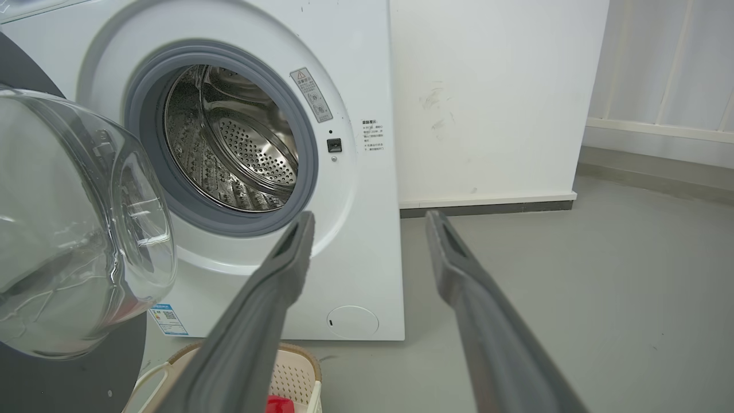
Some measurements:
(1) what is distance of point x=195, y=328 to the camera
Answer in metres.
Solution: 0.677
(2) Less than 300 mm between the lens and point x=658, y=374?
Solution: No.
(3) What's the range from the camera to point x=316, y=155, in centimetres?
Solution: 47.0
